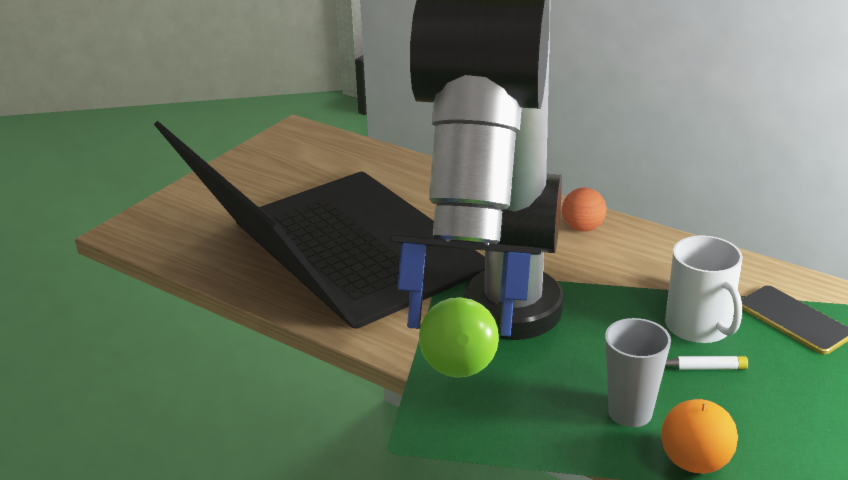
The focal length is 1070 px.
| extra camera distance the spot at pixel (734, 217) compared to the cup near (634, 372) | 2 ft |
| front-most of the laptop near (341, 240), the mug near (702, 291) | The mug |
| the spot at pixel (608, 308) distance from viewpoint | 5 ft |
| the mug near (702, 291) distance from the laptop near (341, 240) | 2 ft |
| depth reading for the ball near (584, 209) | 5 ft |
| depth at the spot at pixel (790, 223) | 6 ft |
